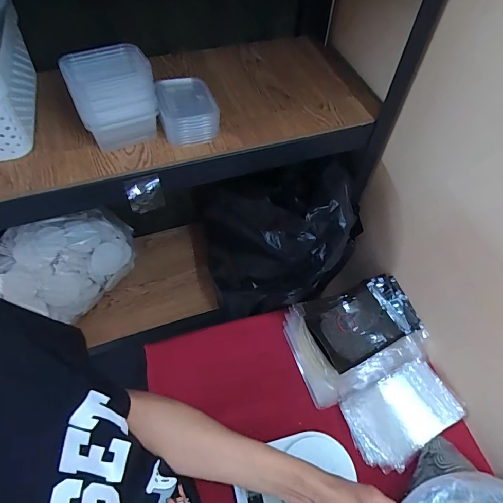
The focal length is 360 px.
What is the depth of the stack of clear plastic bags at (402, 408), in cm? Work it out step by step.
Edge pixels: (357, 450), (443, 382)
True span ≈ 18.3 cm
Span in pixels = sqrt((443 - 357)^2 + (450 - 382)^2) = 110 px
Distance = focal length * true span / span in pixels = 360 * 18.3 / 110 = 59.9 cm
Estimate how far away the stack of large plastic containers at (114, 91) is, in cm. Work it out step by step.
Edge pixels: (97, 48), (127, 146)
True span ≈ 14.8 cm
Span in pixels = sqrt((127 - 97)^2 + (146 - 48)^2) = 102 px
Distance = focal length * true span / span in pixels = 360 * 14.8 / 102 = 52.2 cm
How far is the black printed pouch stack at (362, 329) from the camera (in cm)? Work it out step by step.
Edge pixels: (316, 342), (404, 292)
True span ≈ 19.5 cm
Span in pixels = sqrt((404 - 316)^2 + (342 - 292)^2) = 101 px
Distance = focal length * true span / span in pixels = 360 * 19.5 / 101 = 69.5 cm
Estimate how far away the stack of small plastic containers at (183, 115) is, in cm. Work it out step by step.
Edge pixels: (187, 77), (187, 145)
True span ≈ 10.5 cm
Span in pixels = 145 - 77 = 68 px
Distance = focal length * true span / span in pixels = 360 * 10.5 / 68 = 55.6 cm
